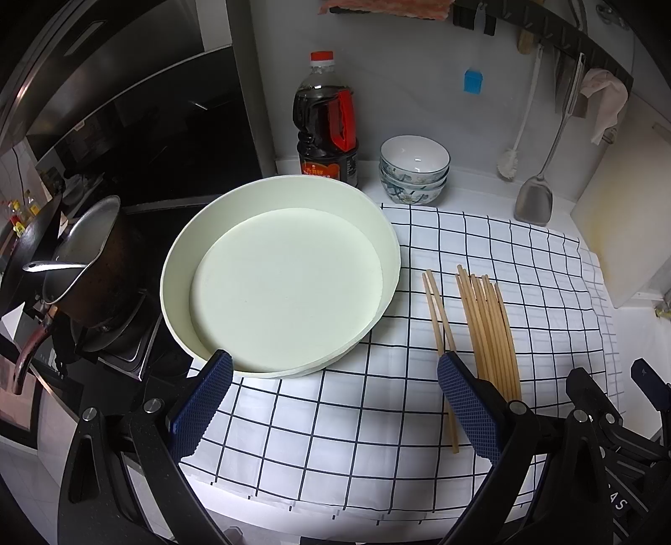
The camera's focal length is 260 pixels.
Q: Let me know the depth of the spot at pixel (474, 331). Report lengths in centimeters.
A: 29.3 cm
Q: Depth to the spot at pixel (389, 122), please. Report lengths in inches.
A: 15.3 in
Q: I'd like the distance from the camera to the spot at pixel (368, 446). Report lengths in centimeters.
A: 22.7 cm
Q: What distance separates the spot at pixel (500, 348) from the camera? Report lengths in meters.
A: 0.275 m
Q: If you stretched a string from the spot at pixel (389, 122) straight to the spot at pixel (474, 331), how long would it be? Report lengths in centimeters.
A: 36.9 cm
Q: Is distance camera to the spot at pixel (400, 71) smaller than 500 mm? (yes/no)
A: yes
